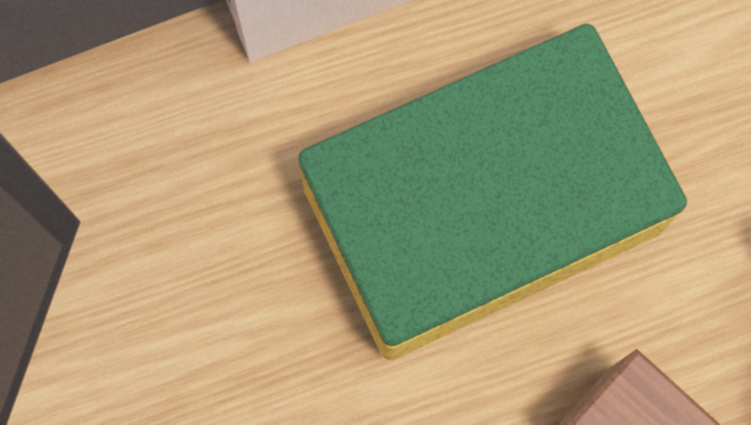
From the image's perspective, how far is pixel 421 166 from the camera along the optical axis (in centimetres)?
42.2

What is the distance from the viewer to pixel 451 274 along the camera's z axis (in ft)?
1.36

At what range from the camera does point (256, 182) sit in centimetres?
46.2

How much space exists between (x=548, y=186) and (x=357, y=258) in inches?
2.48

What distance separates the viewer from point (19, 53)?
439 mm

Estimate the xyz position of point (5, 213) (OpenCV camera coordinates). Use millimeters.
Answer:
(-81, 0, 299)

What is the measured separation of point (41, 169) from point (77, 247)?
3.0 centimetres

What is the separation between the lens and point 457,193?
42.0cm

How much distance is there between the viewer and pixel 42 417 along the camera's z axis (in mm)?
444

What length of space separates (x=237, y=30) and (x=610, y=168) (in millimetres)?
137

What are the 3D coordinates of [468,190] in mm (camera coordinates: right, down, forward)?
(29, -7, 420)

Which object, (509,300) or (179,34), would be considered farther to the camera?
(179,34)

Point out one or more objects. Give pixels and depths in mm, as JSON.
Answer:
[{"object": "sponge", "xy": [489, 189], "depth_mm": 420}]

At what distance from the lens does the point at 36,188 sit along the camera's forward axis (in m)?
0.32

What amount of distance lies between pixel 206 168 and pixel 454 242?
9.7cm

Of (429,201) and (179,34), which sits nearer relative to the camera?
(429,201)

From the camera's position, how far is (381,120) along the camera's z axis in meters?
0.42

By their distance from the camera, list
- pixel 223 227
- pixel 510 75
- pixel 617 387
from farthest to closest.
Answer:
pixel 223 227
pixel 510 75
pixel 617 387
